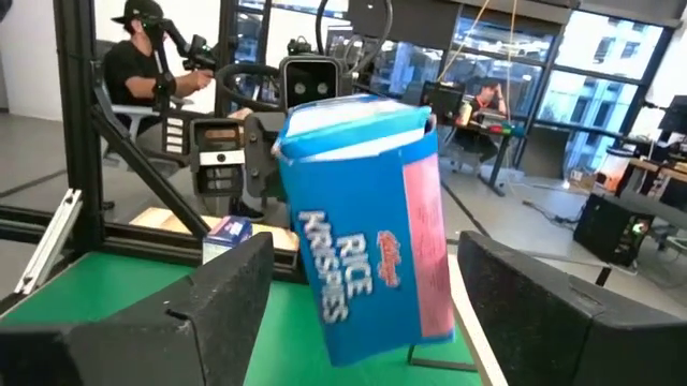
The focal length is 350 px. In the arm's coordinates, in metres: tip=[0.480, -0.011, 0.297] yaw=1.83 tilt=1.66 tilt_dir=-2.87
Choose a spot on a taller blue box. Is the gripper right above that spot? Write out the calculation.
Taller blue box: pixel (356, 144)
Where the gripper would land: below the picture
Gap right in the picture ≈ -0.013 m
Gap up in the picture ≈ -0.018 m (as if seen from straight overhead; perspective puts the point's pixel above the landing spot)
Picture right, in the arm's axes = (cos(yaw), sin(yaw)) = (cos(1.83), sin(1.83)) = (-0.256, 0.967)
Picture up, in the arm's axes = (-sin(yaw), cos(yaw)) = (-0.967, -0.256)
Move = gap right × picture right + gap up × picture up = -0.013 × (-0.256, 0.967) + (-0.018) × (-0.967, -0.256) = (0.021, -0.008) m
Goal = tip + move = (0.480, -0.011) + (0.021, -0.008) = (0.501, -0.019) m
Distance to move = √(0.021² + (-0.008)²) = 0.022 m
Lined up (within 0.02 m)? 0.022 ≥ 0.02, so no
